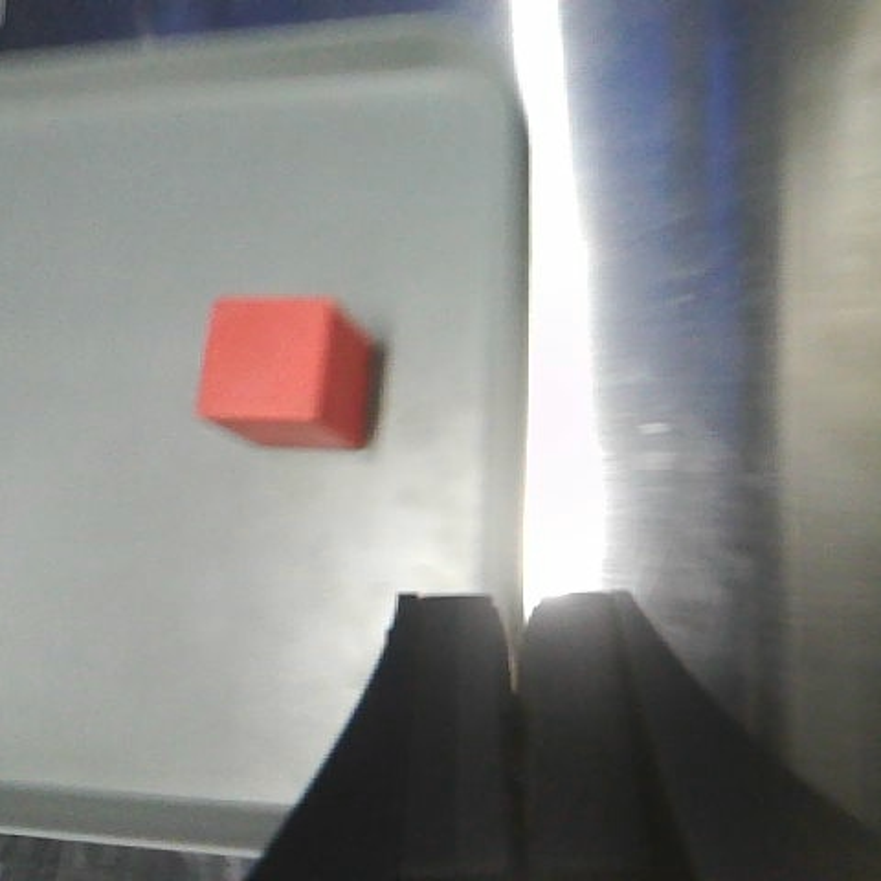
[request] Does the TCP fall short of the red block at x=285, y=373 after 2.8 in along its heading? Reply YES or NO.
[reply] YES
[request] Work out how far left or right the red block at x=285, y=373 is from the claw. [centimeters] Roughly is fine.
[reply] Left by 6 cm
